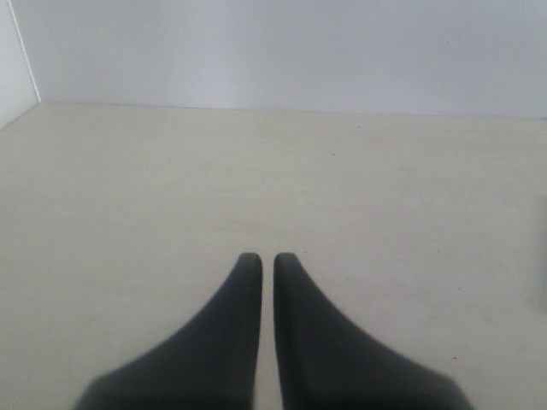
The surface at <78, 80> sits 0.634 metres from the camera.
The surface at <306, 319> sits 0.080 metres from the camera.
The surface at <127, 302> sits 0.341 metres from the camera.
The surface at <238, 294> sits 0.090 metres from the camera.
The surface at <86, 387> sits 0.282 metres from the camera.
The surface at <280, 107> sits 0.631 metres from the camera.
